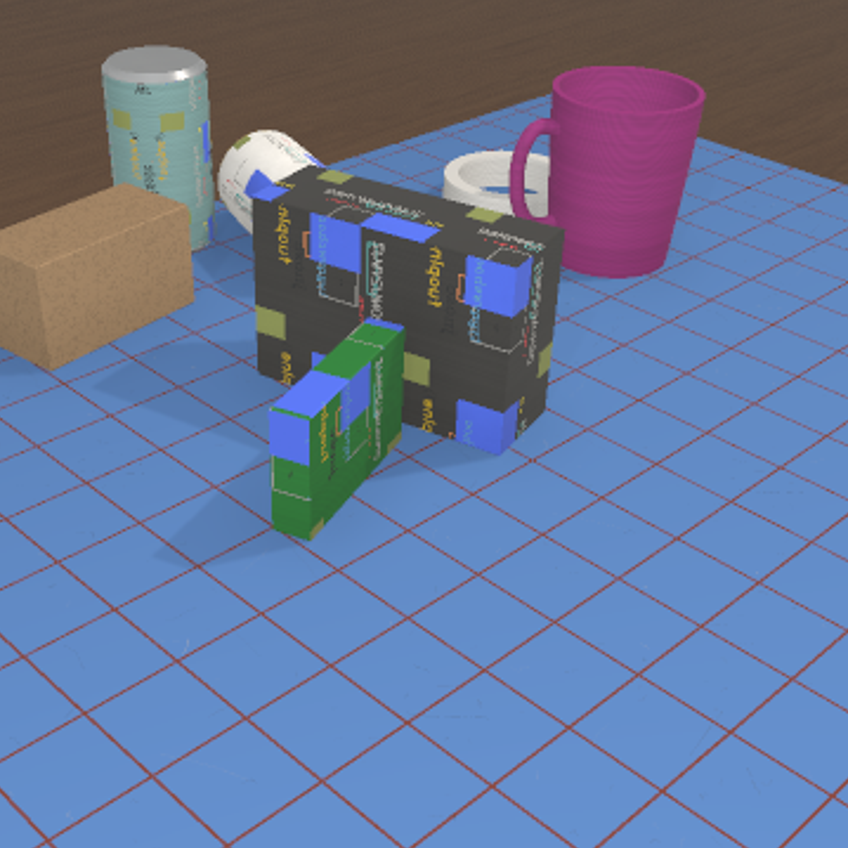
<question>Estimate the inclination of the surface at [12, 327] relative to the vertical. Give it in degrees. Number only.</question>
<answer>0</answer>
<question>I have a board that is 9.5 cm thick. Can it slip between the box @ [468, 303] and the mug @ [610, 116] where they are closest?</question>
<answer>yep</answer>
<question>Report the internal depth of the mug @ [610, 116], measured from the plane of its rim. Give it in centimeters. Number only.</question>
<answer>10.5</answer>
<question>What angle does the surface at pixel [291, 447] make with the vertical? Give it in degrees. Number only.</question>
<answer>0</answer>
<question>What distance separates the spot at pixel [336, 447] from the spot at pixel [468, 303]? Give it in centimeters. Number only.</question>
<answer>10.2</answer>
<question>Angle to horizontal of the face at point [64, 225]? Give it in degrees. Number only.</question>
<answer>0</answer>
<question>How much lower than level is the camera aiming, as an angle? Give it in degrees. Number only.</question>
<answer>32</answer>
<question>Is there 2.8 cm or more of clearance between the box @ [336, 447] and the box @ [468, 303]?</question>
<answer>nope</answer>
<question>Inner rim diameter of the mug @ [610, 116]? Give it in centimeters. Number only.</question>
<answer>8.8</answer>
